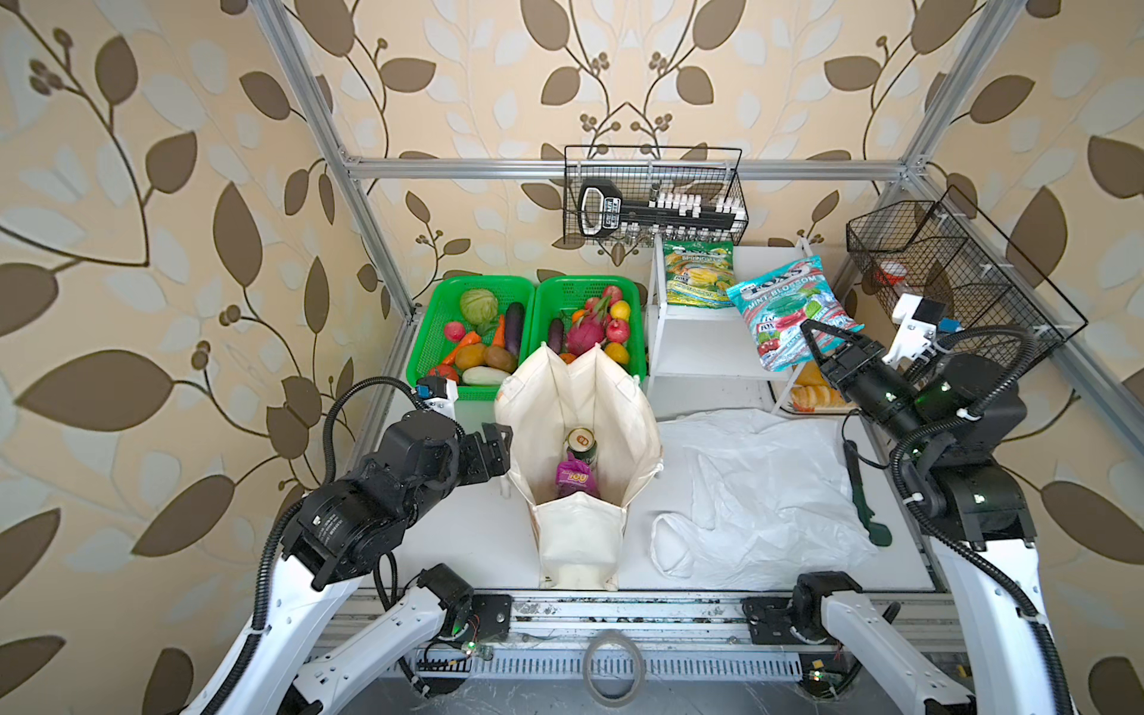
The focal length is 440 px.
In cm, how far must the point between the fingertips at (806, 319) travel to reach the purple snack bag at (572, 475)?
45.9
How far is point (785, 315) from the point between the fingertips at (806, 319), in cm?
2.7
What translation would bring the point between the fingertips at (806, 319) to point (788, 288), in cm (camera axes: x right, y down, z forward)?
-0.8, -4.6, 3.4
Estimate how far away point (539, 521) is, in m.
0.60
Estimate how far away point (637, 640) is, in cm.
74.5
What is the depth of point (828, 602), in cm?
62.8
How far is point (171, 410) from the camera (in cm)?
57.3
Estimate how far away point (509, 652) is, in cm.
72.2
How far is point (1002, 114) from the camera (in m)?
0.73
